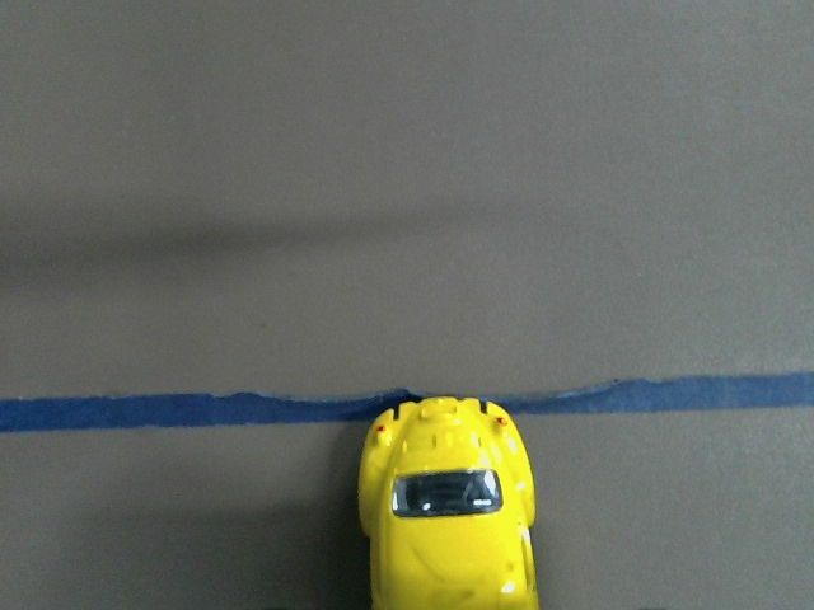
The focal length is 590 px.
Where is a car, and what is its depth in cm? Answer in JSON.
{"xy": [448, 507], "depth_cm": 13.9}
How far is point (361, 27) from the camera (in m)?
0.188
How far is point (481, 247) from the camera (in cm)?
18.1
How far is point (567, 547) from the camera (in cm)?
17.3
